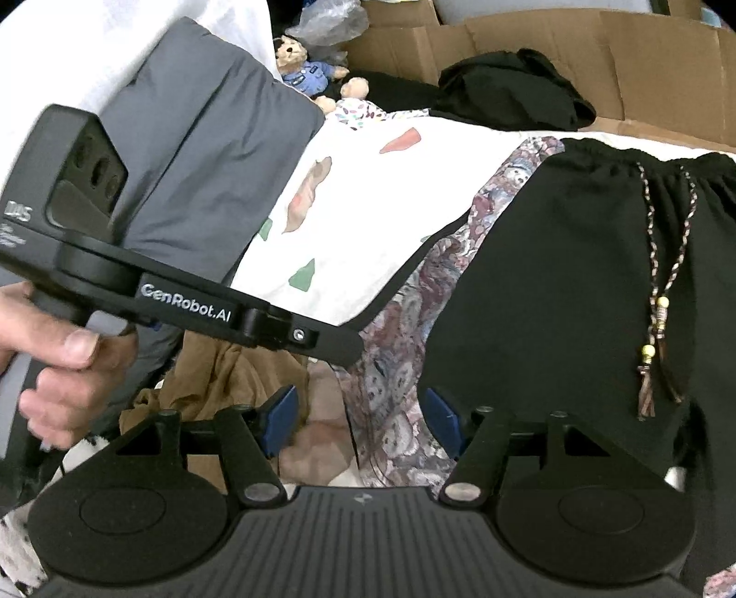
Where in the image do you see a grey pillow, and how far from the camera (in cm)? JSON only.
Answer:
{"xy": [207, 152], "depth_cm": 50.8}

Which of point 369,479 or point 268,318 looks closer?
point 268,318

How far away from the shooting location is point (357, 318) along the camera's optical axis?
402mm

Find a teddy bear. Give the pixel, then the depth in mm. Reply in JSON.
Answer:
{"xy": [299, 64], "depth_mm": 634}

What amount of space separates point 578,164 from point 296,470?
0.500 m

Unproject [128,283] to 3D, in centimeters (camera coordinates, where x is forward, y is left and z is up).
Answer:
(9.9, 8.3, 1.0)

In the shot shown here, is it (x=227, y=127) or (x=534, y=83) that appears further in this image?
(x=227, y=127)

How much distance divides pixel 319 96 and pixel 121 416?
760mm

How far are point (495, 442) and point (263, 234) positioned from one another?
0.631 meters

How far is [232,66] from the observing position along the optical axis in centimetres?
50.1

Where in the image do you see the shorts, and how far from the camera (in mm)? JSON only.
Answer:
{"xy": [552, 285], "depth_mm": 302}

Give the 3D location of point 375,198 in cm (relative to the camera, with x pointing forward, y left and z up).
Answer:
(52.1, -1.6, 18.1)

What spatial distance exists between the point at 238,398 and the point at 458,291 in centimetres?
28.2

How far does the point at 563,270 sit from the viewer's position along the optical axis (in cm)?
30.2

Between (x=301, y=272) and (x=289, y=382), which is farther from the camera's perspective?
(x=301, y=272)

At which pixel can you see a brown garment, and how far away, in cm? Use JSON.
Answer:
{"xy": [221, 368], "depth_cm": 40.9}

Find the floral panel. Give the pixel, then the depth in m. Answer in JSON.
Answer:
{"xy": [395, 368], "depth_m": 0.343}

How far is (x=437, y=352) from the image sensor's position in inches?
13.01

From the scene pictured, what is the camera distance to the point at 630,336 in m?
0.231

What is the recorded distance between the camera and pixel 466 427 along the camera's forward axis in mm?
91

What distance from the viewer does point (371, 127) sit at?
1.954 feet

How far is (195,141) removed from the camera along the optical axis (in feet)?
1.613
